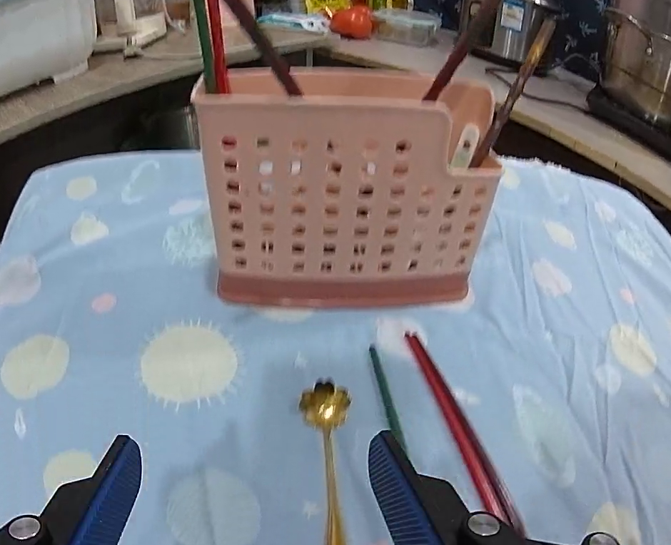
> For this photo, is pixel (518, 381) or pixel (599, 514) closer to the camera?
Pixel (599, 514), by the look of it.
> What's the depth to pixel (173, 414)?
The depth is 8.9 inches.
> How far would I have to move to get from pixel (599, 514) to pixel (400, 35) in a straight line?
~38.6 inches
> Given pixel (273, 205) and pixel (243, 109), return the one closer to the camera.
The closer one is pixel (243, 109).
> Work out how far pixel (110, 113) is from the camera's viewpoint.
31.5 inches or so.
